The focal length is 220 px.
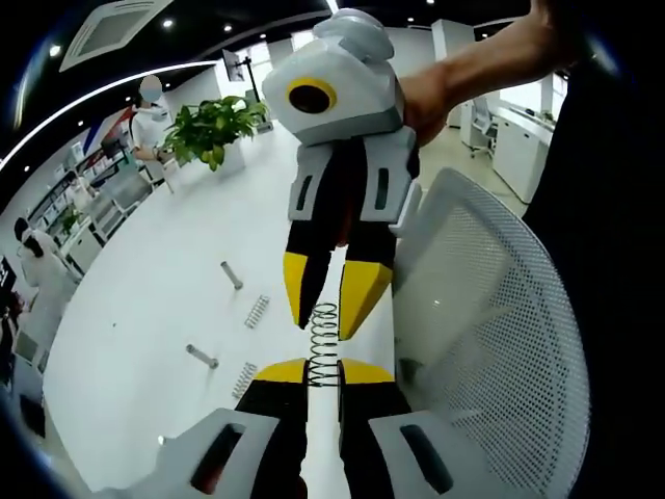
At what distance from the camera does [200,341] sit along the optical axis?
0.919 ft

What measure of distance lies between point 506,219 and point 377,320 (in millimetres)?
194

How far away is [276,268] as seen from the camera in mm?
360

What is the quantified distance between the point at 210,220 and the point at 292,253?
48.6 cm

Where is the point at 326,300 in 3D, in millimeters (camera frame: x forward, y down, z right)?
(302, 58, -1)

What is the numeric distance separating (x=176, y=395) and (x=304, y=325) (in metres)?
0.27

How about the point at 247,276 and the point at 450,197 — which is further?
the point at 247,276

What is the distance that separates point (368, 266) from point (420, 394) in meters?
0.21

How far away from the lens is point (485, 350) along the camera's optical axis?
0.538ft

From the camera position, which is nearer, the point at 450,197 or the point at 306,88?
the point at 306,88

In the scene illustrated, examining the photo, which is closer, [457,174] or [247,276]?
[457,174]

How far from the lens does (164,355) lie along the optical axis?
10.43 inches

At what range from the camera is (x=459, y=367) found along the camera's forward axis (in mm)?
186

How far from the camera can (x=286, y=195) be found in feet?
1.73

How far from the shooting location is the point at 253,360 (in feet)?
0.83

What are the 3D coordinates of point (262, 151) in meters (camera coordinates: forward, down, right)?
(0.881, -0.489, -0.294)

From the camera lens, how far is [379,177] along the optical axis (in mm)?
119
